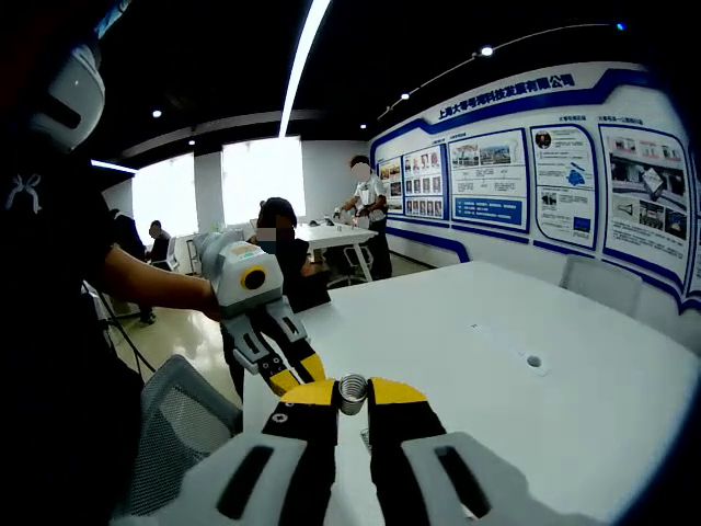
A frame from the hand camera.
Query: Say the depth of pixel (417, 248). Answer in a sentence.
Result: Relative to the camera, pixel (417, 248) sits at a depth of 3.77 m.
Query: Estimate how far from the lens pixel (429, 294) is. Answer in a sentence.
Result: As far as I can tell, pixel (429, 294) is 0.81 m from the camera.
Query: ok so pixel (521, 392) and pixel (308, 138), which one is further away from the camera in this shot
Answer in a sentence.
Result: Of pixel (521, 392) and pixel (308, 138), the more distant from the viewpoint is pixel (308, 138).
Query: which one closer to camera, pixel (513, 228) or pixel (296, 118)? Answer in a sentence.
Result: From the camera's viewpoint, the closer of pixel (513, 228) and pixel (296, 118) is pixel (513, 228).
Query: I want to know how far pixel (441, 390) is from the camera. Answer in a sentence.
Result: Measured from the camera, pixel (441, 390) is 0.37 m away.
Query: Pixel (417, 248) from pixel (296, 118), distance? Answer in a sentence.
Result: The straight-line distance between pixel (417, 248) and pixel (296, 118) is 3.26 m.
